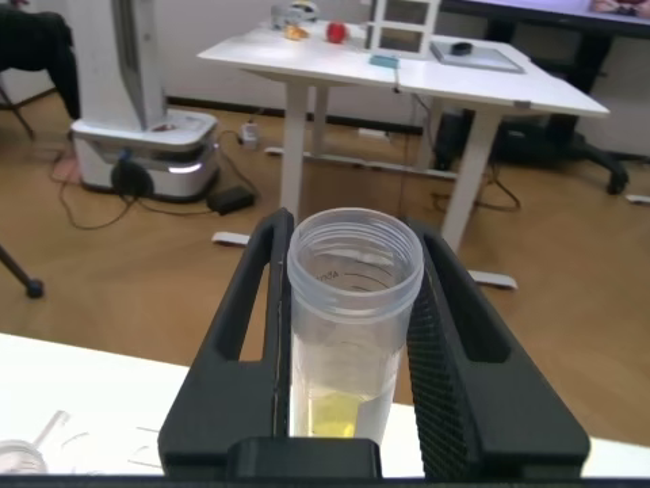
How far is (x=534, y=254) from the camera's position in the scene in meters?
1.931

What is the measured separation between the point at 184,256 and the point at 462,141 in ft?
6.020

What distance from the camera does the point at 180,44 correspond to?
299.7 cm

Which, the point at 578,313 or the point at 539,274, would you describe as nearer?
the point at 578,313

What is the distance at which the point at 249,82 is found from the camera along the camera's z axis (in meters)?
3.091

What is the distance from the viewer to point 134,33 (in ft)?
5.606

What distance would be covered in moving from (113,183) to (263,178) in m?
0.723

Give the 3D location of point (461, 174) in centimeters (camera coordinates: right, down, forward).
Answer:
(45.2, -23.2, 148.3)

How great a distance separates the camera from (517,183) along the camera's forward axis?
2559mm

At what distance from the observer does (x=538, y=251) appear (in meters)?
1.957

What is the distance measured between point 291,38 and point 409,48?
439 millimetres

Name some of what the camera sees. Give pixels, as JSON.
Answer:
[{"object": "tube", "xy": [347, 319]}]

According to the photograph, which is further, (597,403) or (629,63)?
(629,63)

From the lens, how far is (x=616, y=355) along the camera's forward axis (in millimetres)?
1456

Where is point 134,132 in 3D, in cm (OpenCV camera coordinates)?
(-82.4, -48.3, 187.3)

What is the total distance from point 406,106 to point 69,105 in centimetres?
210.6

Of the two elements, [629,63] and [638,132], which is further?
[638,132]

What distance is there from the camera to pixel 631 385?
1354mm
